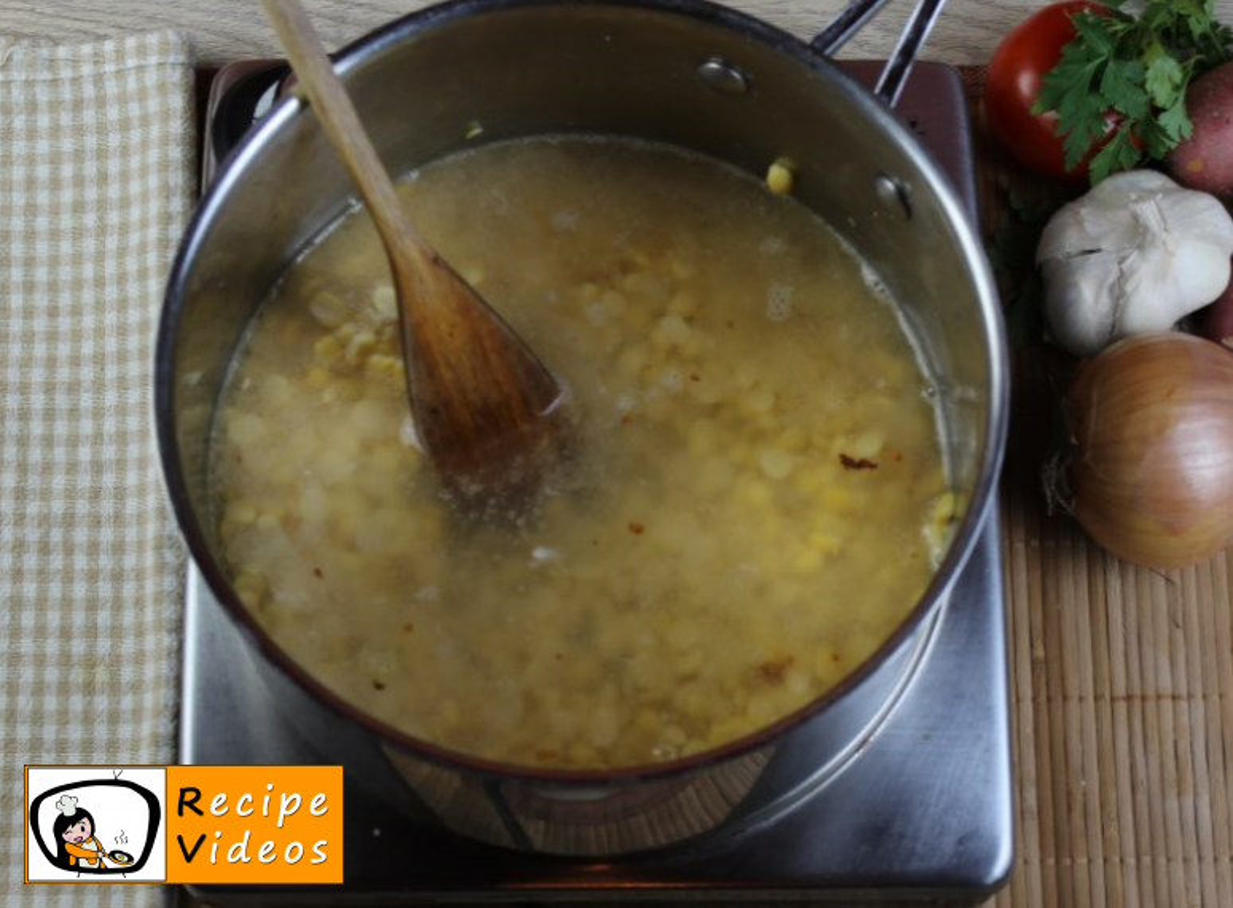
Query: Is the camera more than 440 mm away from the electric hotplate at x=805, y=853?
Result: yes
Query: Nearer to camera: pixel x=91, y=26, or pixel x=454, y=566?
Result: pixel x=454, y=566
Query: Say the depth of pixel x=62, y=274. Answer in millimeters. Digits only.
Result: 717
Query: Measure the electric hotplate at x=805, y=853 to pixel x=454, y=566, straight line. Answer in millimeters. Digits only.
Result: 136
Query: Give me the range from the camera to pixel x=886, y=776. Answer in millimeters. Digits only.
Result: 649
